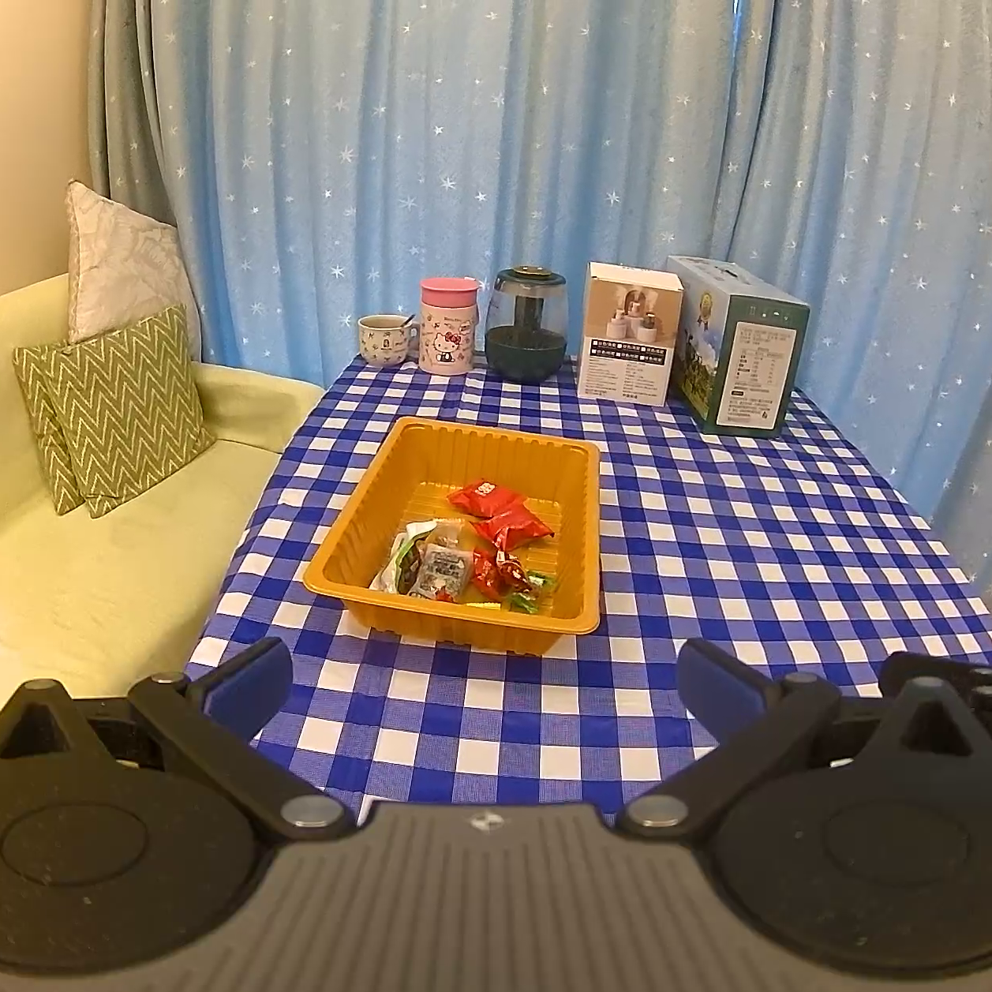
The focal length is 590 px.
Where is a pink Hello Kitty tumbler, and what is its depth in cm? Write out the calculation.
Location: (447, 326)
Edge pixels: (442, 376), (449, 278)
Size in the image = sqrt((449 - 442)^2 + (376 - 278)^2) = 98 px
True size ≈ 15.4 cm
Distance from the camera = focal length * true size / size in the image = 590 * 15.4 / 98 = 92.7 cm
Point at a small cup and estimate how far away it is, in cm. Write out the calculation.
Location: (387, 338)
Edge pixels: (358, 340), (409, 340)
Size in the image = 409 - 358 = 51 px
True size ≈ 8.1 cm
Distance from the camera = focal length * true size / size in the image = 590 * 8.1 / 51 = 93.7 cm
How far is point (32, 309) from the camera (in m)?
0.999
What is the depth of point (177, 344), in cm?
120.2
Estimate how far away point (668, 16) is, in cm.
72.1
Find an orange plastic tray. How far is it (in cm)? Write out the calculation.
Location: (375, 505)
Edge pixels: (337, 517), (599, 554)
Size in the image = sqrt((599 - 337)^2 + (554 - 517)^2) = 265 px
True size ≈ 21.7 cm
Distance from the camera = focal length * true size / size in the image = 590 * 21.7 / 265 = 48.3 cm
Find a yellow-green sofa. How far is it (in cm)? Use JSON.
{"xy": [28, 552], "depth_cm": 94.5}
